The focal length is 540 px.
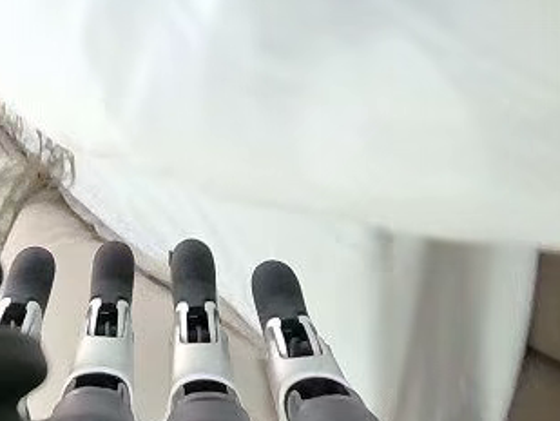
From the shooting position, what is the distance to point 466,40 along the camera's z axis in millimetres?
180

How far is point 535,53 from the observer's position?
0.571ft

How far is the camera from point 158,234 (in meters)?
0.541

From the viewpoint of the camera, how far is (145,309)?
1.946 feet

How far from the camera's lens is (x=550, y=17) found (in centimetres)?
16.8
